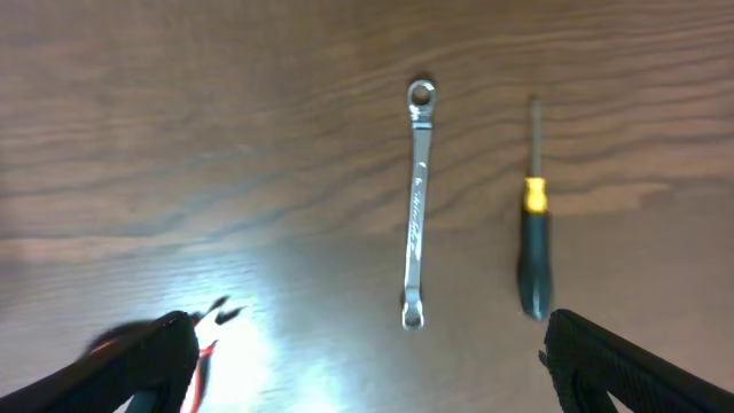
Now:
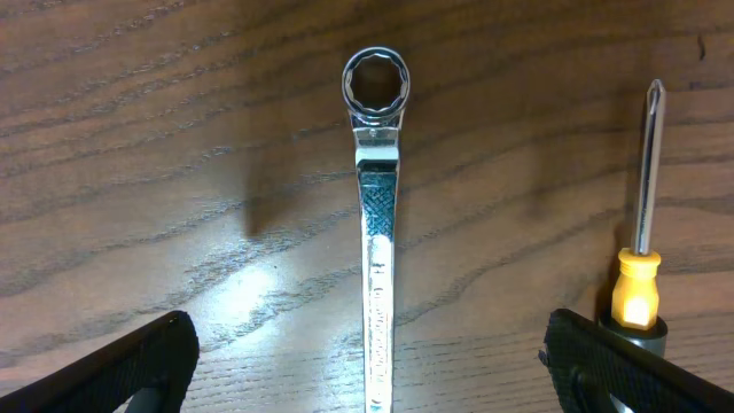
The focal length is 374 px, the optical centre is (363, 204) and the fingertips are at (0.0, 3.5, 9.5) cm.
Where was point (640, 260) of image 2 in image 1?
[534, 178]
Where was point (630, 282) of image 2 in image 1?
[531, 190]
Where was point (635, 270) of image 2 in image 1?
[533, 183]
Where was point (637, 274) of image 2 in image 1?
[533, 185]
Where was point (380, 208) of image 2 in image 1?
[422, 151]
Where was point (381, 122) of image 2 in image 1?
[423, 112]
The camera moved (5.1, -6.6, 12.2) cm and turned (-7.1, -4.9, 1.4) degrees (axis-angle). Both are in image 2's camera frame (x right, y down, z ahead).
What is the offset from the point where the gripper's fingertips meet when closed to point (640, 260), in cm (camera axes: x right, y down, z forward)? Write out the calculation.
In image 1: (534, 178)
Lens distortion: small
With the camera's turn undone = (534, 178) rotated by (7.1, 4.9, -1.4) degrees = (577, 124)
Disparity in y = 124 − 260 = -136 px
Pixels from centre = 124 − 204 = -80 px
Depth = (focal length × move down − pixels from centre × move ahead) ÷ disparity = (374 × (-6.6) − (-80) × 12.2) ÷ (-136) = (-2468.4 − (-976)) ÷ (-136) = -1492.4 ÷ (-136) = 11.0 cm
Right of the camera ≈ 8.3 cm
Down from the camera ≈ 1.7 cm
From the fingertips = (right, down, depth) − fingertips = (8.3, 1.7, 11.0) − (0.0, 3.5, 9.5) = (8.3, -1.8, 1.5) cm
If I closed now, would that point be between the fingertips? no
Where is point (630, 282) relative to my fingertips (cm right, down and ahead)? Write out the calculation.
In image 1: (531, 190)
Lens distortion: small
With the camera's turn undone = (531, 190) rotated by (7.1, 4.9, -1.4) degrees = (573, 137)
Disparity in y = 137 − 282 = -145 px
Pixels from centre = 137 − 204 = -67 px
Depth = (focal length × move down − pixels from centre × move ahead) ÷ disparity = (374 × (-6.6) − (-67) × 12.2) ÷ (-145) = (-2468.4 − (-817.4)) ÷ (-145) = -1651 ÷ (-145) = 11.4 cm
Right of the camera = (x − centre x) × depth ÷ focal length = (630 − 363) × 11.4 ÷ 374 = 8.1 cm
Down from the camera = (y − centre y) × depth ÷ focal length = (282 − 204) × 11.4 ÷ 374 = 2.4 cm
From the fingertips = (right, down, depth) − fingertips = (8.1, 2.4, 11.4) − (0.0, 3.5, 9.5) = (8.1, -1.1, 1.9) cm
If I closed now, would that point be between the fingertips? no
